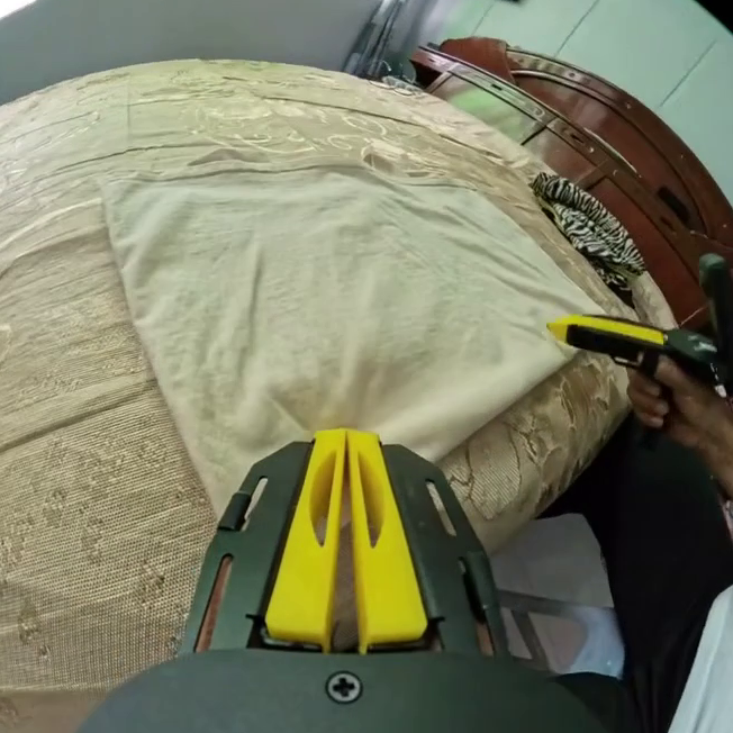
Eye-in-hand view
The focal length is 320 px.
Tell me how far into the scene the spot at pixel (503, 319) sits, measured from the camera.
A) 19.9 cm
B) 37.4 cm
B
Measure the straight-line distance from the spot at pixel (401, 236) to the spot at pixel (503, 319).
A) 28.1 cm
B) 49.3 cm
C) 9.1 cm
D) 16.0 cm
D
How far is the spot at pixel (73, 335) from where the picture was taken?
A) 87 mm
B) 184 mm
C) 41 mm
B
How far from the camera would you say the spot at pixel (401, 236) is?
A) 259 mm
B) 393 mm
B
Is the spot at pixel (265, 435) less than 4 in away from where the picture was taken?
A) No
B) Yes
A
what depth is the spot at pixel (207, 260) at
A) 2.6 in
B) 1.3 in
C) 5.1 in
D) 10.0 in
D
